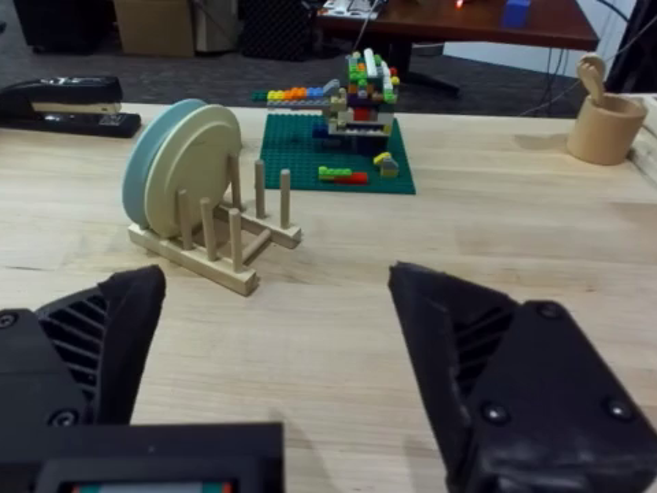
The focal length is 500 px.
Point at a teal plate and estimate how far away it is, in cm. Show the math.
Location: (153, 136)
Opposite edges: (128, 215), (180, 101)
Size in the image = √((180 - 128)² + (215 - 101)²) = 125 px
Physical size ≈ 9.7 cm
Distance = focal length × physical size / size in the image = 500 × 9.7 / 125 = 38.8 cm
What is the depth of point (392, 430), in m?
0.306
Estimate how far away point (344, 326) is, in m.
0.368
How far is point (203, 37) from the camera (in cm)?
307.9
